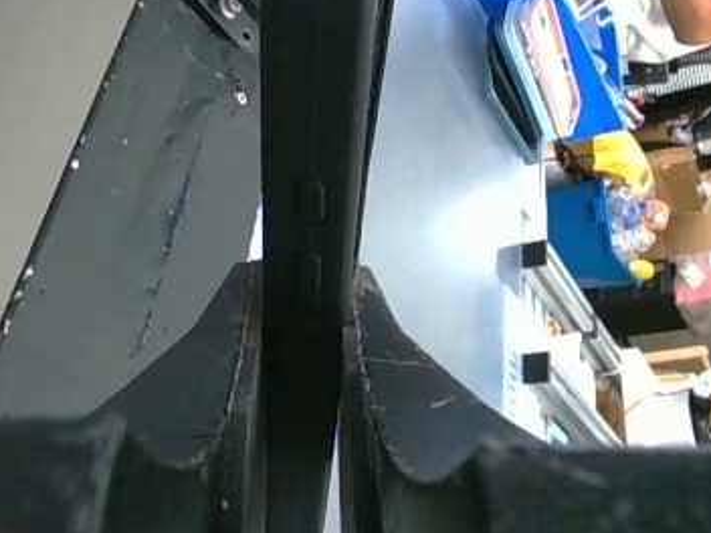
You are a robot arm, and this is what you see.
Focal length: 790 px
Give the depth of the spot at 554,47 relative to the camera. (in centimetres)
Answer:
85.9
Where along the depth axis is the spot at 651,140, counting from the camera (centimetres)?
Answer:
518.9
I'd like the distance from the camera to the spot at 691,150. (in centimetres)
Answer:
473.5
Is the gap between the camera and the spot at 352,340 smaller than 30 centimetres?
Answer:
yes
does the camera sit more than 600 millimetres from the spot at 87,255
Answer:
no
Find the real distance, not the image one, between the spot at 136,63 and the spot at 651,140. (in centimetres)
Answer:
527.9
